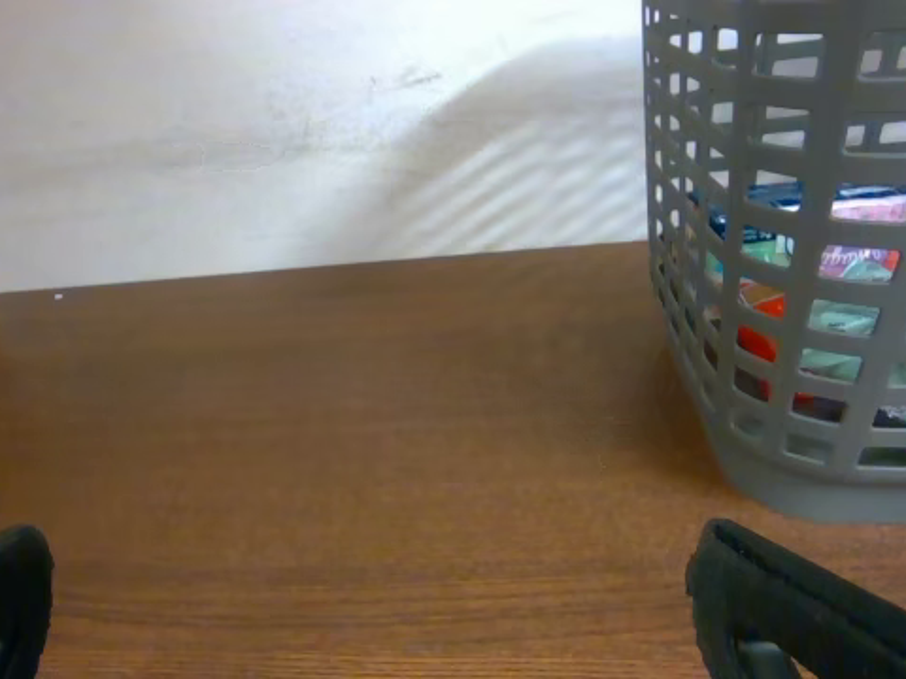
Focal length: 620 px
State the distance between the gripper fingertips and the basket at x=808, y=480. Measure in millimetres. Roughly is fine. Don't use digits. two hundred seventy-seven millimetres
